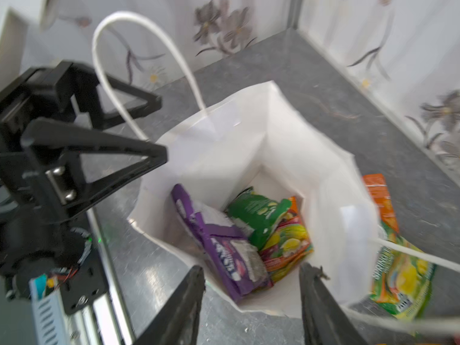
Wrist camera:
Operator: If the orange packet located at (373, 180) tows the purple crinkly foil packet located at (233, 254) behind it, which way is the pair heading in the image, left or right?
(A) left
(B) right
Robot: (B)
Operator: Would the purple crinkly foil packet located at (233, 254) need a longer hook than the orange packet located at (373, 180) to pull it in to the camera?
(A) yes
(B) no
Robot: (B)
Operator: Suppose the purple crinkly foil packet located at (233, 254) is centered in the frame; which way should the camera turn to center the orange packet located at (373, 180) instead, right or left?
(A) left
(B) right
Robot: (B)
